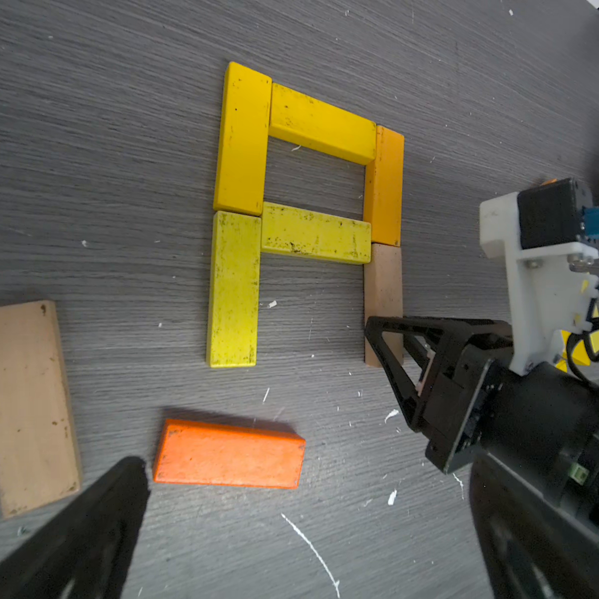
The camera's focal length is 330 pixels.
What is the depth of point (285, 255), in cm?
23.8
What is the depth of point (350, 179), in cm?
27.1
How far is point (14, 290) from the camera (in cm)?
16.8
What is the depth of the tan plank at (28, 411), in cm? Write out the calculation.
Actual size ≈ 8.8 cm
Edges: (11, 305), (44, 504)
Apparent size = √((44 - 11)² + (504 - 305)²) = 202 px
Distance from the camera = focal length × actual size / apparent size = 330 × 8.8 / 202 = 14.4 cm
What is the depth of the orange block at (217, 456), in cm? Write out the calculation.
Actual size ≈ 8.8 cm
Edges: (160, 450), (302, 466)
Apparent size = √((302 - 160)² + (466 - 450)²) = 143 px
Distance from the camera = focal length × actual size / apparent size = 330 × 8.8 / 143 = 20.3 cm
